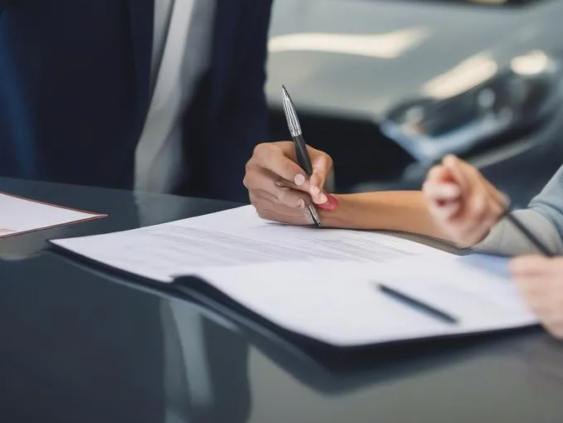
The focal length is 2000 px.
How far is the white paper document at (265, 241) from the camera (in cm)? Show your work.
Edge pixels: (53, 243), (431, 251)
Actual span ≈ 35.7 cm
Span in pixels = √((431 - 53)² + (251 - 243)²) = 378 px
Depth = focal length × actual span / span in pixels = 2000 × 35.7 / 378 = 188.9 cm
